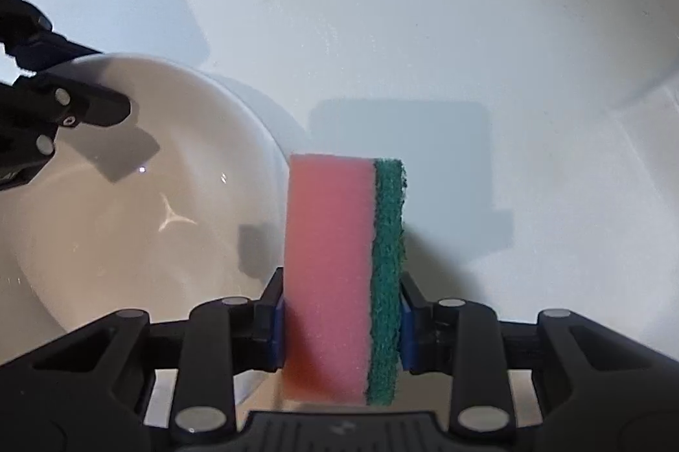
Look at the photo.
(1) Seen from the wrist camera, is moving the sponge toward the white bowl at x=160, y=212 a move to the right or to the left?
Solution: left
(2) if the fingers only open to 1 centimeter, is the sponge too wide for them? True or false?
Solution: True
(3) Does the white bowl at x=160, y=212 lie farther from the camera than the sponge, or closer to it?
Solution: farther
